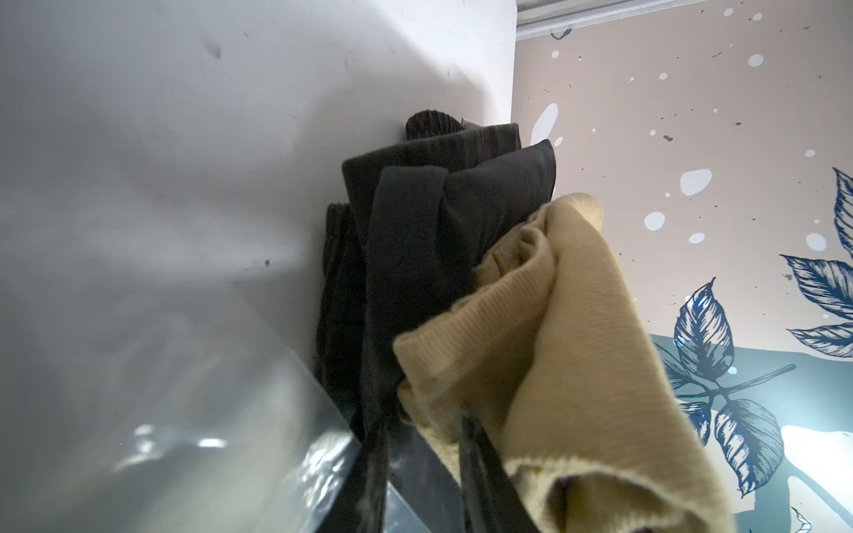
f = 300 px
In the gripper's frame, the black trousers seen at (x=416, y=231) sits relative to its pointing line, up or down, at 5.8 centimeters up.
